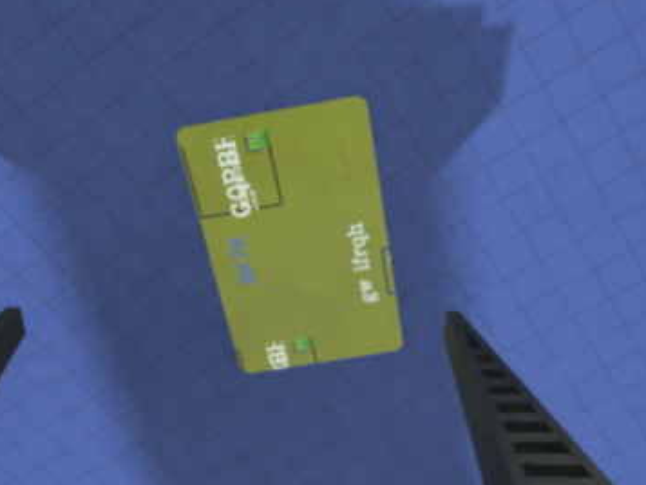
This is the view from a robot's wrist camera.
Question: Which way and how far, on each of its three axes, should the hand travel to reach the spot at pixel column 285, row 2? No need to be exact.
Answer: right 1cm; up 7cm; forward 5cm

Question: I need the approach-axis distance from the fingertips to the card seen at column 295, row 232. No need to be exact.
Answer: 5cm

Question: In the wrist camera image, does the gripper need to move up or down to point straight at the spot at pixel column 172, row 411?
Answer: down

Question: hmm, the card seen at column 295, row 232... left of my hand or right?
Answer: right

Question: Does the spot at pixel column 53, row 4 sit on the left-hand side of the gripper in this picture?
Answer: yes

